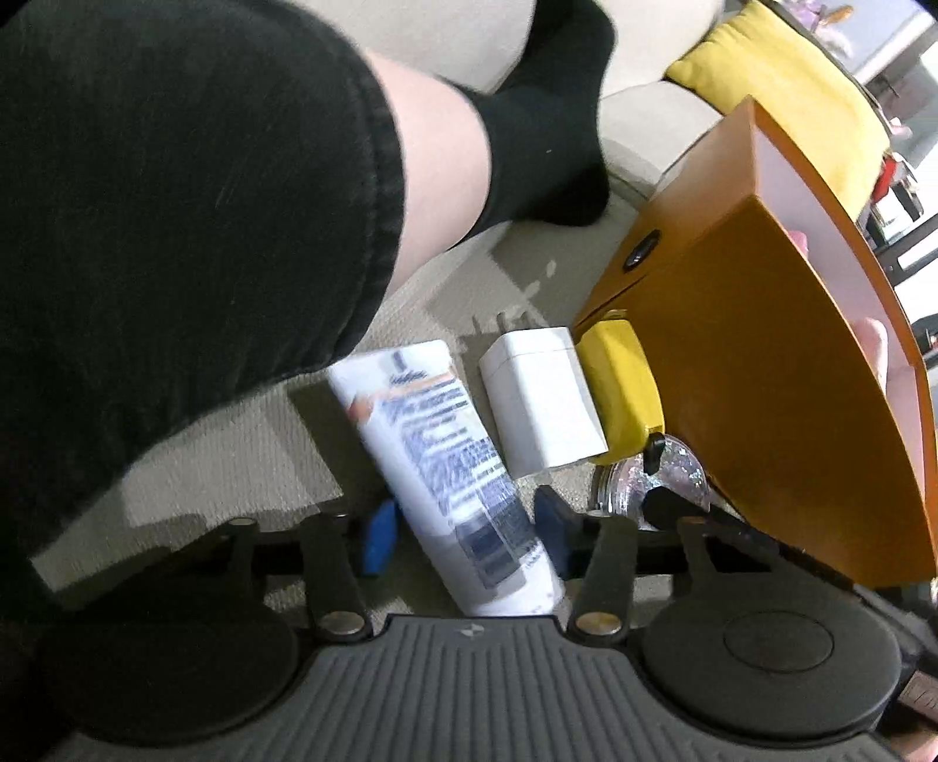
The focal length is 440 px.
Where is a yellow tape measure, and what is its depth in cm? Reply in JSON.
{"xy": [624, 391], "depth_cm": 15.3}
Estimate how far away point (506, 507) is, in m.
0.14
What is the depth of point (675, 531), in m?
0.09
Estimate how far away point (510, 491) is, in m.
0.14
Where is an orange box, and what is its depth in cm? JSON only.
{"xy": [763, 363], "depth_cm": 14.2}
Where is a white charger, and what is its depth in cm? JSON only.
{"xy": [543, 397], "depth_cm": 15.7}
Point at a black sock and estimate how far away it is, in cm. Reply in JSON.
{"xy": [540, 119], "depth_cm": 20.5}
